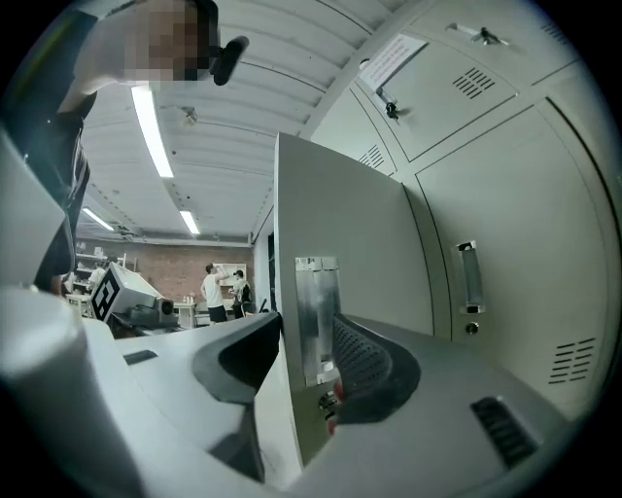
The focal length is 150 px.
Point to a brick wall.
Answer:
(165, 277)

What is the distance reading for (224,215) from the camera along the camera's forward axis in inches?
129.60

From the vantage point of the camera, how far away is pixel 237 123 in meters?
1.281

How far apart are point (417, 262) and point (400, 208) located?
3.15 inches

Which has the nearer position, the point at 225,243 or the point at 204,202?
the point at 204,202

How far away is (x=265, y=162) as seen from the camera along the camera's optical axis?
1981mm

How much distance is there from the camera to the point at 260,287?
12.427 feet

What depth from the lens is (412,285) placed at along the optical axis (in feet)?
0.512

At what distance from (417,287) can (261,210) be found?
3562mm

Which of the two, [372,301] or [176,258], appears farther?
[176,258]

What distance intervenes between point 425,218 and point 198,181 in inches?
114.82

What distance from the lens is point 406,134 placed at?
0.228 m

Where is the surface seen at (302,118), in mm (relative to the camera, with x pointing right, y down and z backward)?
(-71, -1458, -1386)

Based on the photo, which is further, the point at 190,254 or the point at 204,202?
the point at 190,254

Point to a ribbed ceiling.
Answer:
(252, 78)

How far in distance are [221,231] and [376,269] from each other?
4.846m

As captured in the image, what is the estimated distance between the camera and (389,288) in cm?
13.8

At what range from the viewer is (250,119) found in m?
1.277

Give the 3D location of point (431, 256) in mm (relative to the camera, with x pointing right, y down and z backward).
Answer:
(205, 20, -202)
